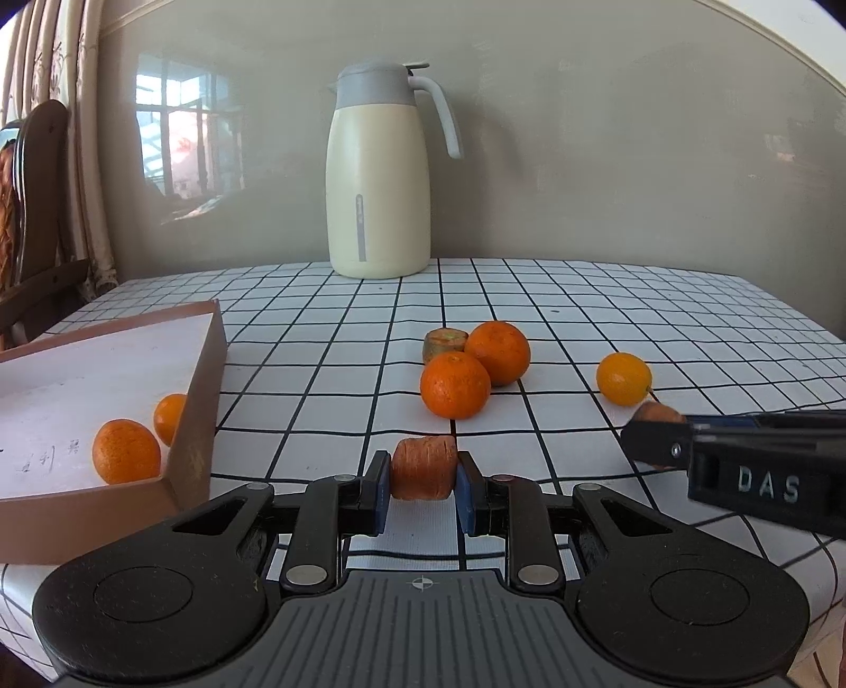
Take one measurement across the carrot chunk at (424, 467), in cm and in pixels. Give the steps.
Real size ≈ 2.3 cm
Edges: (424, 436), (425, 500)
Size in the image = √((425 - 424)² + (500 - 436)²) = 64 px
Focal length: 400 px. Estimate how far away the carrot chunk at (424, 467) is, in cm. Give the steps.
Depth = focal length × real size / size in the image = 400 × 2.3 / 64 = 14.4 cm
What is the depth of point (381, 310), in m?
0.383
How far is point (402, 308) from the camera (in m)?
0.382
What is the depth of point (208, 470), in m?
0.175
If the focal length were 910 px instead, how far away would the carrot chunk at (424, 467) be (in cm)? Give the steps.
Depth = focal length × real size / size in the image = 910 × 2.3 / 64 = 32.7 cm
